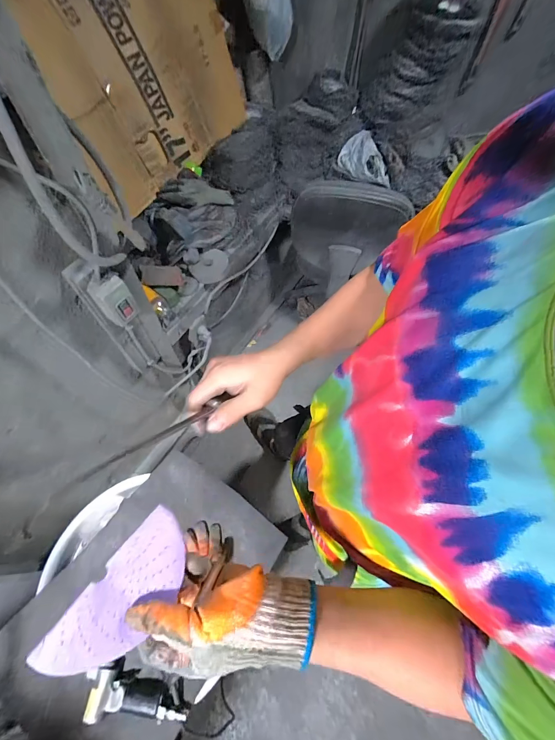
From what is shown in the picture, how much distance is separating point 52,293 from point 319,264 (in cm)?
88.3

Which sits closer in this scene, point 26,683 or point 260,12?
point 26,683

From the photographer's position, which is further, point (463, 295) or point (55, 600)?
point (55, 600)

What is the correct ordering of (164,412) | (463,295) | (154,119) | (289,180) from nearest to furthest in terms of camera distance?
(463,295), (154,119), (289,180), (164,412)

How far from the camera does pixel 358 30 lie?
3.333ft

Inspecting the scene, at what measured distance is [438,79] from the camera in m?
0.889

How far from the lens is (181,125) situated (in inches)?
34.69

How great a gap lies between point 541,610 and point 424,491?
83mm

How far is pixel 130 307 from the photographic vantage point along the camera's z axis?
0.662 metres

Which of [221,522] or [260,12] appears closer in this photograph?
[221,522]

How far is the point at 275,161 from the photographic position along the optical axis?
3.128 ft

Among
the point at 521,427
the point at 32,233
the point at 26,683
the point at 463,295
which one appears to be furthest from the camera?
the point at 26,683

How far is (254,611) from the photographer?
281 millimetres

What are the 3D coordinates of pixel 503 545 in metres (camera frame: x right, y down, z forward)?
(0.138, 0.107, 0.191)

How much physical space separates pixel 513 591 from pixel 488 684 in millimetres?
149

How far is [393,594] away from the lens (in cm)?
32.9

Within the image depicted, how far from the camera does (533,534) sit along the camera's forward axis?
17.8 cm

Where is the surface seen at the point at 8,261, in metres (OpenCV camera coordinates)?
(-0.464, -0.188, 0.541)

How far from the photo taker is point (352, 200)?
0.912m

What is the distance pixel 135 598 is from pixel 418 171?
1.245 meters

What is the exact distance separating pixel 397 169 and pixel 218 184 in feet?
1.872

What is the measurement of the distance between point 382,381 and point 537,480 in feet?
0.413

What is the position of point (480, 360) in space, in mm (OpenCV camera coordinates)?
(133, -6, 206)
